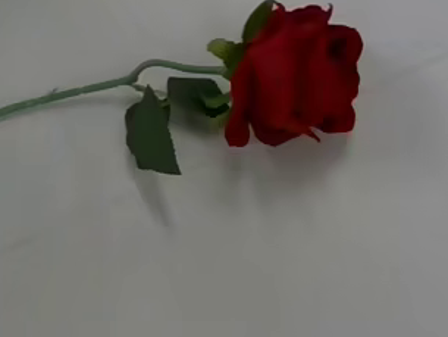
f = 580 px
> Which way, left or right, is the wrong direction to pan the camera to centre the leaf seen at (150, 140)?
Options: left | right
right
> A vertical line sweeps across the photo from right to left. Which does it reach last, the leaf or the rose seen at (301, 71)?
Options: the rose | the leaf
the leaf
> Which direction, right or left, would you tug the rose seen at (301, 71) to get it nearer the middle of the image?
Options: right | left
left
